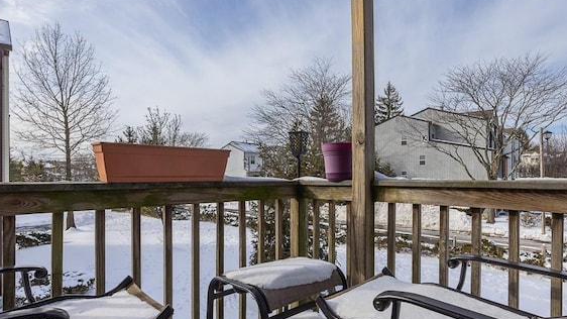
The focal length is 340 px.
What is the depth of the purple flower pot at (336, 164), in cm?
204.5
